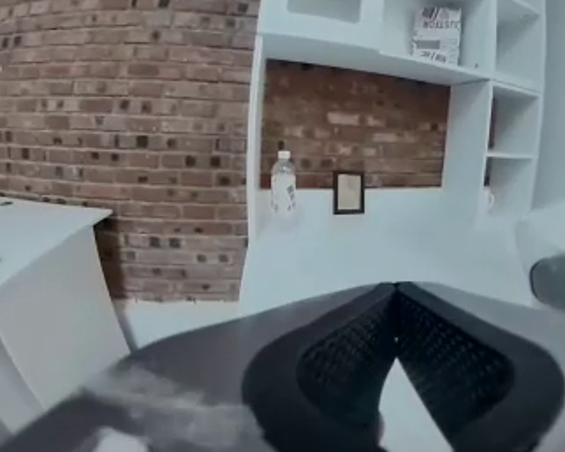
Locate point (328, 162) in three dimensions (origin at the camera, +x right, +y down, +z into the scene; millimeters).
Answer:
(157, -223, 934)

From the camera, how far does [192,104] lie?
2.816ft

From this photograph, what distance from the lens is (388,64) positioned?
2.009 feet

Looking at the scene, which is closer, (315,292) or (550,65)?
(315,292)

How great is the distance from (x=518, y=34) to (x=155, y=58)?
1.370 meters

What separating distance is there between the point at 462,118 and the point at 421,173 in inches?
11.58

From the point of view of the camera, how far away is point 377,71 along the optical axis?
2.383 feet

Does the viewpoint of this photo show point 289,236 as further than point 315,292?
Yes

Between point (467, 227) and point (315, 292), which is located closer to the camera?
point (315, 292)

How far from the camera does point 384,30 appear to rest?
0.679 m

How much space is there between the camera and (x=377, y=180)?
965mm

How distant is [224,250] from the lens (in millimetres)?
1054

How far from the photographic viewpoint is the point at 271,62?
79.8 centimetres

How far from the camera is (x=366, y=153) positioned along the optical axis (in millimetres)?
925

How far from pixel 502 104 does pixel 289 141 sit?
892mm

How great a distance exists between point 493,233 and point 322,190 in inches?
22.86

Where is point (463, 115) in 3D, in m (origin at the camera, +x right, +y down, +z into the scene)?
(0.613, -0.365, 0.708)

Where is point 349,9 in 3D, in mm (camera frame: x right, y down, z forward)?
(121, -505, 478)

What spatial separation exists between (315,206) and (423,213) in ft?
1.271

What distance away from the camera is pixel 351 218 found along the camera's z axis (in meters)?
0.864

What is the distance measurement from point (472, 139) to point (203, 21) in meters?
1.008
